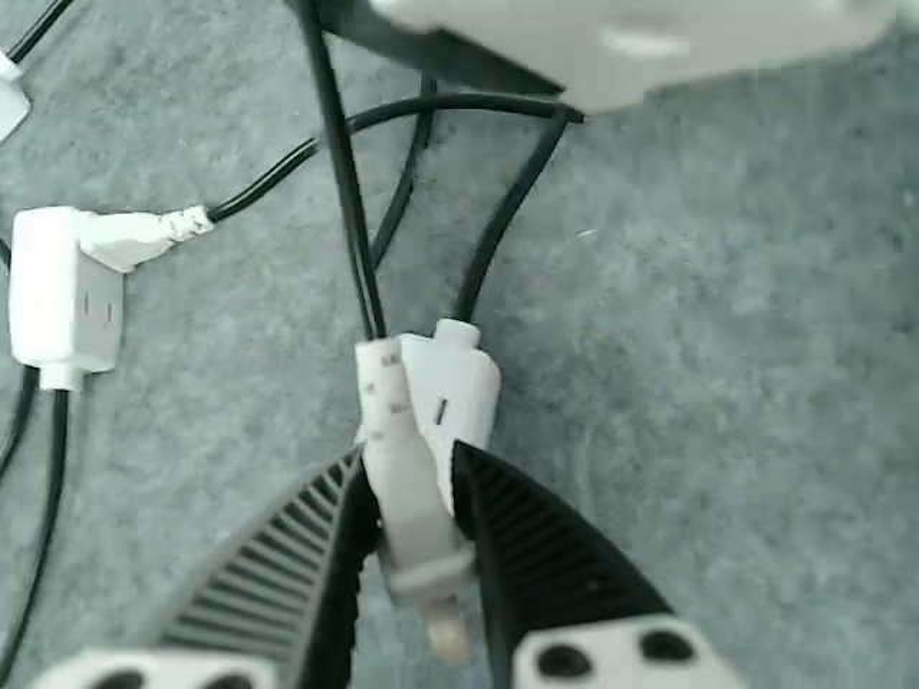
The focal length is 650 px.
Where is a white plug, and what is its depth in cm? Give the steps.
Location: (65, 294)
Opposite edges: (66, 208), (66, 389)
Apparent span = 389 - 208 = 181 px
Real span ≈ 5.6 cm
Depth = focal length · real span / apparent span = 650 · 5.6 / 181 = 20.1 cm
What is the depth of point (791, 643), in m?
0.149
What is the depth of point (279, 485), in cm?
19.0
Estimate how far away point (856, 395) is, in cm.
15.7
